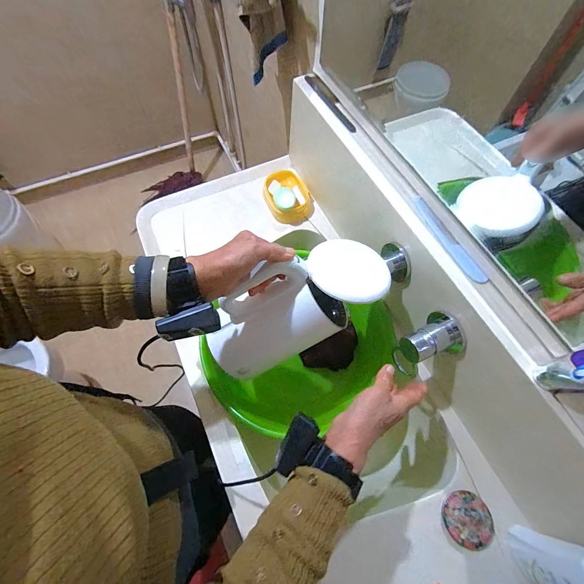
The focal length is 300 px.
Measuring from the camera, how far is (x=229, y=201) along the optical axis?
754mm

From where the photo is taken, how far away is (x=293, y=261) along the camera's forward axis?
42.3cm

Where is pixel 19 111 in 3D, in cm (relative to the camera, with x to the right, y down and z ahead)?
(-130.1, -85.7, 150.6)

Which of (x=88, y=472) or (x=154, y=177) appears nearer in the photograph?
(x=88, y=472)

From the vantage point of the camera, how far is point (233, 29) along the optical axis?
45.54 inches

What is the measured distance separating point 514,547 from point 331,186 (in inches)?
29.41

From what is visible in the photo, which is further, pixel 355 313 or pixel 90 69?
pixel 90 69

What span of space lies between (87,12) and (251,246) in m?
1.704

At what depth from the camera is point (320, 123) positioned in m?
0.672

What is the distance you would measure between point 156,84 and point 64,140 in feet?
2.006

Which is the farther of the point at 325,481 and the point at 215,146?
the point at 215,146

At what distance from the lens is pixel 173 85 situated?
5.491 ft

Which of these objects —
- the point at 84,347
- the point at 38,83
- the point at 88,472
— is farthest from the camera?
the point at 38,83

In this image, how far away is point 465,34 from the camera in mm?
1745

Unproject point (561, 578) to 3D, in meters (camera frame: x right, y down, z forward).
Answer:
(0.329, 0.351, 0.344)

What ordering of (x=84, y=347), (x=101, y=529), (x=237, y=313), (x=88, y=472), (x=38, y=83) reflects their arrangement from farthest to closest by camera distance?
(x=38, y=83) → (x=84, y=347) → (x=237, y=313) → (x=88, y=472) → (x=101, y=529)

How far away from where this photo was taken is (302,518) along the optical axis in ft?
0.995

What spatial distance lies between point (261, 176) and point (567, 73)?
180.3 cm

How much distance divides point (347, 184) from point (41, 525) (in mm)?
732

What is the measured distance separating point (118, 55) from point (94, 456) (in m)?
1.931

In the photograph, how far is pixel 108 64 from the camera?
155.4cm

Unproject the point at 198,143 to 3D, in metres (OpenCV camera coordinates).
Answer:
(-0.558, -0.882, 1.861)

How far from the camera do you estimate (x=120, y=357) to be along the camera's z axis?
4.513ft
